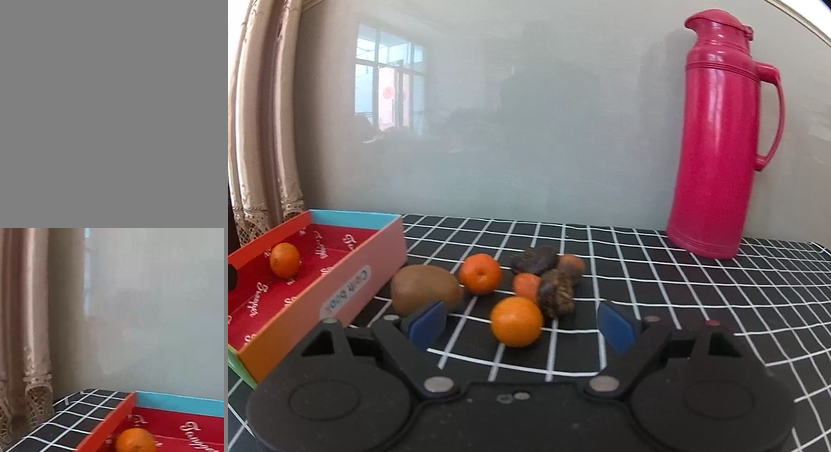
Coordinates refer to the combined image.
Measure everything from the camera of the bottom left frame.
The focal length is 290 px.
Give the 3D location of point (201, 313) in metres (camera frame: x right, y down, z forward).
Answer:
(0.161, -0.051, 0.507)

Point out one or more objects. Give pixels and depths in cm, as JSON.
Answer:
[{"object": "curtain", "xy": [2, 292], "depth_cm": 51.9}]

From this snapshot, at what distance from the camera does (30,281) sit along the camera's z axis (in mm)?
533

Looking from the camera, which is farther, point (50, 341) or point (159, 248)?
point (50, 341)

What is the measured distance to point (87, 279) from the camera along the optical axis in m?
0.582

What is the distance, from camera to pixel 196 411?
12.88 inches

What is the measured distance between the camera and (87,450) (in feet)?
0.728

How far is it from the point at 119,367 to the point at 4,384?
9.07 inches

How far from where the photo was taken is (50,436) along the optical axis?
13.65 inches

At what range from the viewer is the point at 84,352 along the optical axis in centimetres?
60.1

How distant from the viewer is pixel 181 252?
1.672ft

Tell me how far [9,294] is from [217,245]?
0.398 metres

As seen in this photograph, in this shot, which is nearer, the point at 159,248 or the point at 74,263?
the point at 159,248

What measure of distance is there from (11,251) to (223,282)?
40.2cm

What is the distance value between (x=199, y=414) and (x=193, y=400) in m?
0.019

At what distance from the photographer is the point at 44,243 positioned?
1.762 ft

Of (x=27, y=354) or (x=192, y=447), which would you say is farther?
(x=27, y=354)

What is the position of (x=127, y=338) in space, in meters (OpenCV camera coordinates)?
(0.029, -0.004, 0.564)
